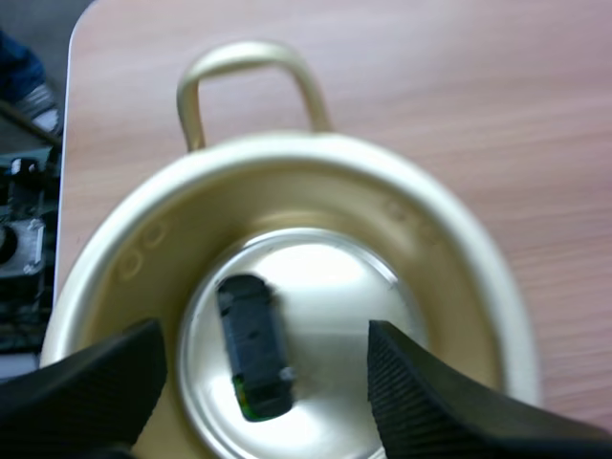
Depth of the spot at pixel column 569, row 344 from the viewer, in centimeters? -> 17.6 cm
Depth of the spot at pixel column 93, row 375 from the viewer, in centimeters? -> 8.0 cm
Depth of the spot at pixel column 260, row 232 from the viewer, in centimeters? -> 19.7 cm
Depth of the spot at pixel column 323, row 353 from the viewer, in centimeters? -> 18.4 cm
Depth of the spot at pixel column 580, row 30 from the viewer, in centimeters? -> 21.7 cm
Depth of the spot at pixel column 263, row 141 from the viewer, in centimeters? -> 13.9 cm
